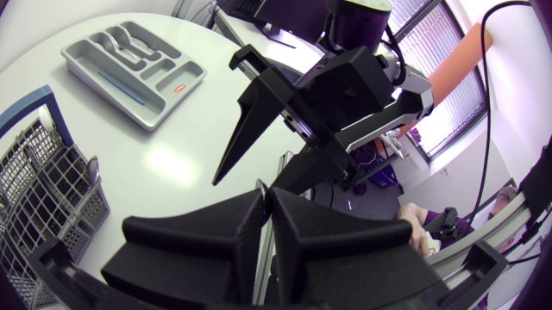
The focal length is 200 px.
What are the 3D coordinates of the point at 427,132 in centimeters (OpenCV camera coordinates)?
(263.2, -13.9, 243.8)

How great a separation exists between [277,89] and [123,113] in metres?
0.365

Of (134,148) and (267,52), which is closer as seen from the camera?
(134,148)

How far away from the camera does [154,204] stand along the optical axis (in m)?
0.277

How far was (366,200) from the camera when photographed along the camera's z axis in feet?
6.714

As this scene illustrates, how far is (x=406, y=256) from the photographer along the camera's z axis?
3.2 centimetres

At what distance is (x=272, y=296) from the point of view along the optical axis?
0.864 feet

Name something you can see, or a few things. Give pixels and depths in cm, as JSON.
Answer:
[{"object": "organizer", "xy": [172, 105], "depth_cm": 38.5}]

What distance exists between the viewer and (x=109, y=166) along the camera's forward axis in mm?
259

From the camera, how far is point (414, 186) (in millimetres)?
2652

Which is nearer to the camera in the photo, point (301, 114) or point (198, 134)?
point (301, 114)

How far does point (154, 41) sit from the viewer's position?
1.546 ft

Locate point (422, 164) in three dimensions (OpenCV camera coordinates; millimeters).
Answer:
(2658, 405, 2584)

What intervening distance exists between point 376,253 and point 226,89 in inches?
23.50

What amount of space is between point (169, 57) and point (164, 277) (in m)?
0.551

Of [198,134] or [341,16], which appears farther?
[198,134]

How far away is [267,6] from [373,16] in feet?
3.663

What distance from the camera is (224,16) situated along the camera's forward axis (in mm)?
1055
